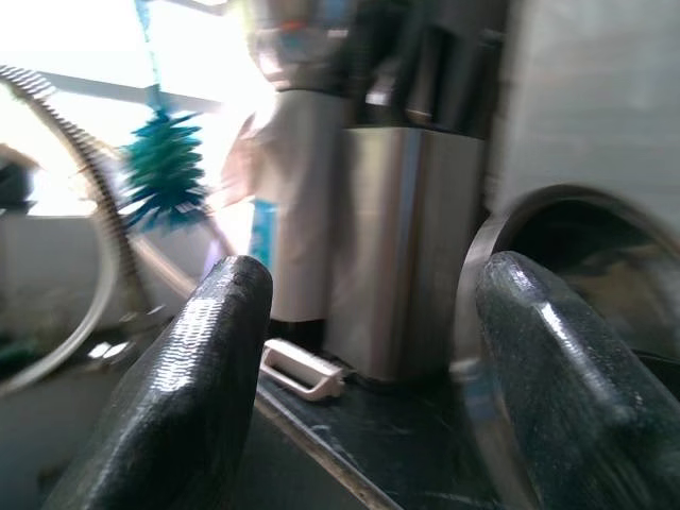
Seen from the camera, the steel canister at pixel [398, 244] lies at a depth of 0.352m.
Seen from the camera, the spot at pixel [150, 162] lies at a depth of 0.282m.
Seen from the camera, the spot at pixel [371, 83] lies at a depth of 0.363m.
